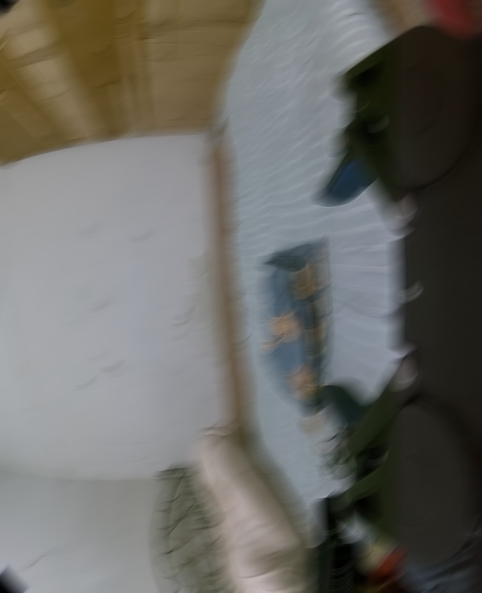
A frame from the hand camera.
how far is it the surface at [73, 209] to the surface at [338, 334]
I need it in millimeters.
1688 mm.

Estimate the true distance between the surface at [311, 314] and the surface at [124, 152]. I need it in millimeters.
1600 mm.

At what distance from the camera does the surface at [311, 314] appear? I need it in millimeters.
401 mm.

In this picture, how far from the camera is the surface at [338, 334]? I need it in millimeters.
361 mm.

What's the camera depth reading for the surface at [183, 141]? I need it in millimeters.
1486 mm.

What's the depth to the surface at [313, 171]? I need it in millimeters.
356 mm.

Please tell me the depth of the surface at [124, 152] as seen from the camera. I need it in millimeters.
1393 mm.

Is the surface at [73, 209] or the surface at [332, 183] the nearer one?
The surface at [332, 183].

